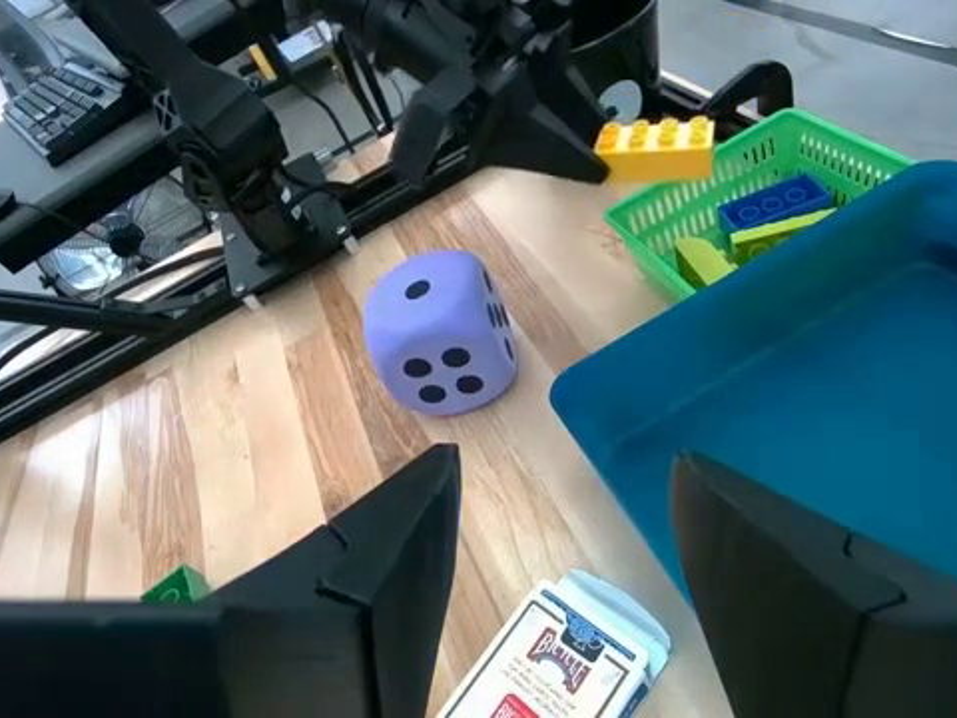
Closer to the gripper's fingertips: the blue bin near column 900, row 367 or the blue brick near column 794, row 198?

The blue bin

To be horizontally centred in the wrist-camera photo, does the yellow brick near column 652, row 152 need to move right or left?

Left

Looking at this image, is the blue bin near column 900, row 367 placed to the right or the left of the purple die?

Right

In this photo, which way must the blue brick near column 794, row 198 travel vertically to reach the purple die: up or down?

Down

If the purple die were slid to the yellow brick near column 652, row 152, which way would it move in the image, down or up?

Up

